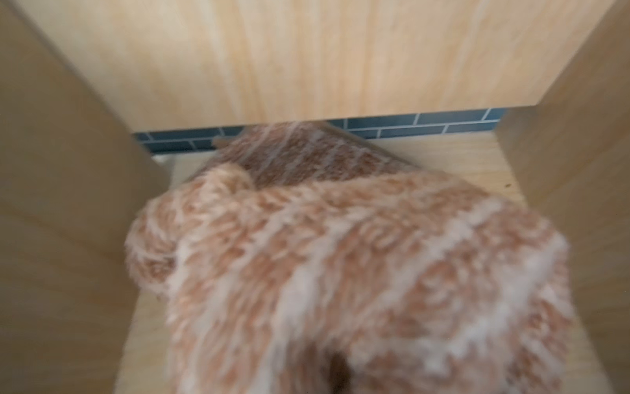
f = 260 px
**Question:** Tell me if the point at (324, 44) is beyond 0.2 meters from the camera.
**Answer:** no

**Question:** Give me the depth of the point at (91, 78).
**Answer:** roughly 0.100 meters

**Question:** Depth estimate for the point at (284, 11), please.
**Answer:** roughly 0.084 meters

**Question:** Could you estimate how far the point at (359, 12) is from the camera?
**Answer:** roughly 0.085 meters

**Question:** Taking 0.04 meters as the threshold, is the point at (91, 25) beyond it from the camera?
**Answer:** yes

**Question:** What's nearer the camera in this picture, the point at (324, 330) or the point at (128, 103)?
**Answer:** the point at (324, 330)

